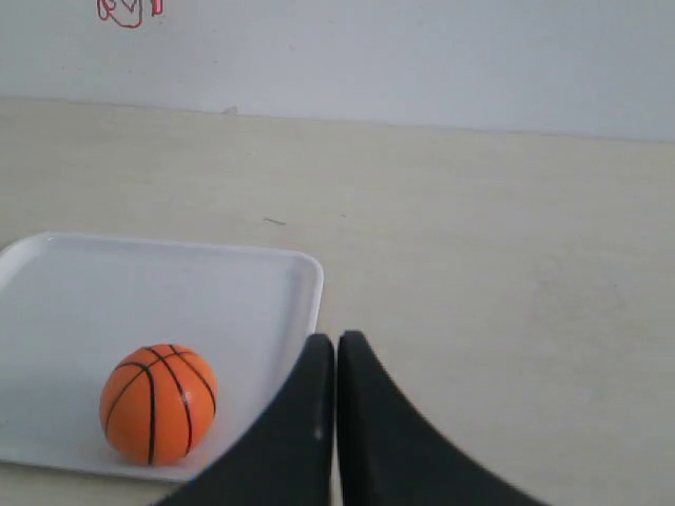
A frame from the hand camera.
How much farther from the camera is the point at column 593, row 454 than the ball located at column 159, row 403 (cm)? Digits only. 3.9
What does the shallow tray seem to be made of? Plastic
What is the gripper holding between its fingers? Nothing
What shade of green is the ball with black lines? It's orange, not green.
Give the depth of the point at column 355, row 414 relative to the camera. Report lengths in cm. Digits only. 8.3
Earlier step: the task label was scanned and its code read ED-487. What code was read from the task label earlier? The code read from the task label was ED-487.
Order the point at column 180, row 18 and the point at column 421, row 237 by distance to the camera: which is closest? point at column 421, row 237
